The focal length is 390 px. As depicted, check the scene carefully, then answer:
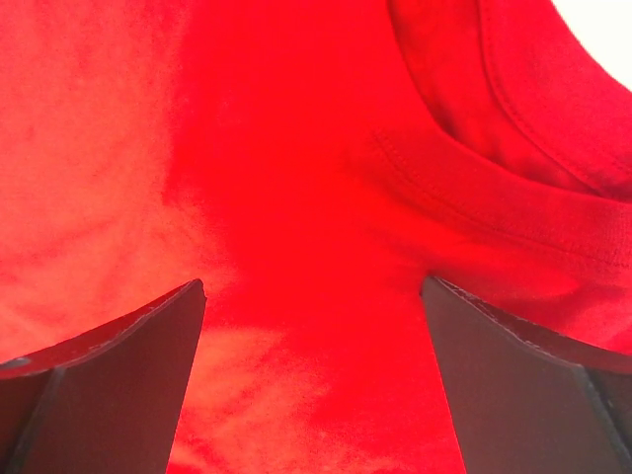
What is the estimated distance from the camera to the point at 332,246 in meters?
0.156

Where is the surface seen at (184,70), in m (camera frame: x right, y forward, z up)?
(-0.053, 0.153, 0.069)

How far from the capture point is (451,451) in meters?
0.173

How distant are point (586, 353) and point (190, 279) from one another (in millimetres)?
163

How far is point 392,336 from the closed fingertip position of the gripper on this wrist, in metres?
0.041

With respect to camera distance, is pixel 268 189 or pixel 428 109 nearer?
pixel 428 109

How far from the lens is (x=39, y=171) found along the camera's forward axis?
8.09 inches

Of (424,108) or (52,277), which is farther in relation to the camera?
(52,277)

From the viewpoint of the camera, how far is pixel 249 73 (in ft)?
0.472

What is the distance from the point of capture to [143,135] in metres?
0.171

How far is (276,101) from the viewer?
0.472 ft

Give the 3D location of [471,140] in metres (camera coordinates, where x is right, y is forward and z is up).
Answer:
(0.053, 0.133, 0.035)

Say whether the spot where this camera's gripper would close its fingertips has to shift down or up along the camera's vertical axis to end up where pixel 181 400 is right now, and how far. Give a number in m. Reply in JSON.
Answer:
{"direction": "down", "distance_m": 0.034}

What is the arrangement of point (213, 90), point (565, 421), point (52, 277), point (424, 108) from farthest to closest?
point (52, 277)
point (213, 90)
point (424, 108)
point (565, 421)

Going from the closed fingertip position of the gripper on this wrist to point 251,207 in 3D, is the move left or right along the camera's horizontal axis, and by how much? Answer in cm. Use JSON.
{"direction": "left", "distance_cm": 2.7}

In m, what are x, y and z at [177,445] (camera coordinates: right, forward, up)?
(-0.090, 0.245, -0.130)

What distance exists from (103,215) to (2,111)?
0.244 ft

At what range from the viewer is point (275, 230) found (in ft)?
0.538

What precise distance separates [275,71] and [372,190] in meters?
0.056

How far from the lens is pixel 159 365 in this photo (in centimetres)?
10.8

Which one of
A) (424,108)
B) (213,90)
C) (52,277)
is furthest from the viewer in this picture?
(52,277)

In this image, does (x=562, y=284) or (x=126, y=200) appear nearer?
(x=562, y=284)

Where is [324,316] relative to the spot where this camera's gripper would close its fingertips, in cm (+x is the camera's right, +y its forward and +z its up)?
(0.5, 2.0, -1.5)

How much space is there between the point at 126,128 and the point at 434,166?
13.6 cm

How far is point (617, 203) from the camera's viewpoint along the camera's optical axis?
0.120 meters

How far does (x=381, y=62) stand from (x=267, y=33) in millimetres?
42
